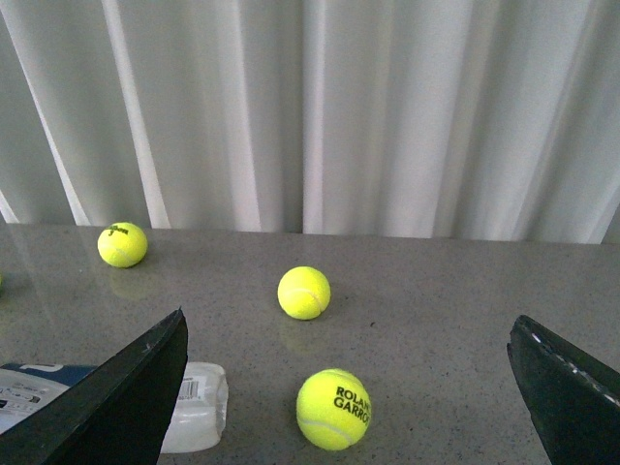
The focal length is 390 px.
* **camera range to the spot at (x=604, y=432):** 7.1 cm
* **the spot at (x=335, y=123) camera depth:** 59.4 cm
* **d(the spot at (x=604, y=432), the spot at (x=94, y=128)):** 73.7 cm
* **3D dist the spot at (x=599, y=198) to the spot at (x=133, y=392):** 76.8 cm
